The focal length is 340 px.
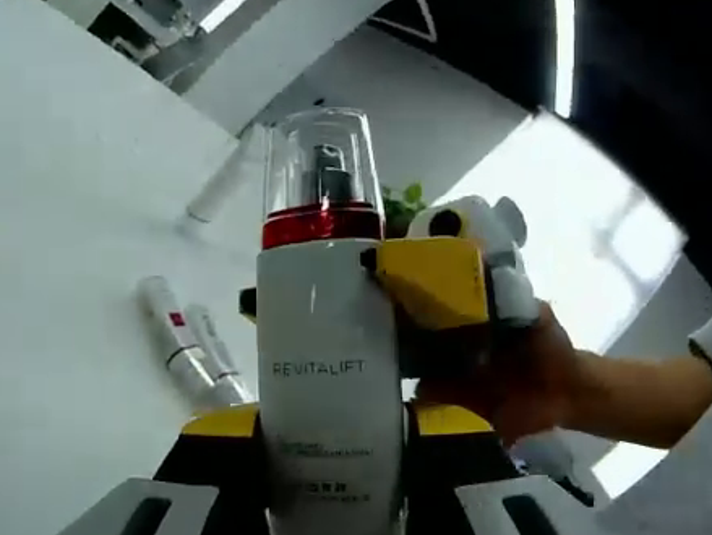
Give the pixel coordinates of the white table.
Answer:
[26, 182]

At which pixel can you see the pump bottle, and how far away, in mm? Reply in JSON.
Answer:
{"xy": [330, 425], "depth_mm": 82}

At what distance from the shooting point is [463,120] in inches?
107.98

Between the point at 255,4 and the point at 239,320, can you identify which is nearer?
the point at 239,320

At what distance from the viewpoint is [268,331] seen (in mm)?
91

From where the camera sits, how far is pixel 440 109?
2836 millimetres

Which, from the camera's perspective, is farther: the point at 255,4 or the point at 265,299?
the point at 255,4

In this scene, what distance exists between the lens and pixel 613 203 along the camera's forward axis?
2094 millimetres

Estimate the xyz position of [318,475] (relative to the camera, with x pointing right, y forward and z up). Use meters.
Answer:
(-0.009, 0.079, -0.056)

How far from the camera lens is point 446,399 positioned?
17.9 cm

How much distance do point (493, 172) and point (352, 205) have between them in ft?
9.087

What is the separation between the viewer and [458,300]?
0.309 feet

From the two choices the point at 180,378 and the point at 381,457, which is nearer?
the point at 381,457

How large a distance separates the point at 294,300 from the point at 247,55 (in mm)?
3051

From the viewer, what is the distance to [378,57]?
3193 millimetres

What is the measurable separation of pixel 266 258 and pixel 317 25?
10.686ft

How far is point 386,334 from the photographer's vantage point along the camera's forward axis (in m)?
0.092

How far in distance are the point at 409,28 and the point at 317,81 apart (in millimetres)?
1208

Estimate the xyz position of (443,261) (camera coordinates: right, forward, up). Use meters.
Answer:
(0.024, 0.093, 0.001)
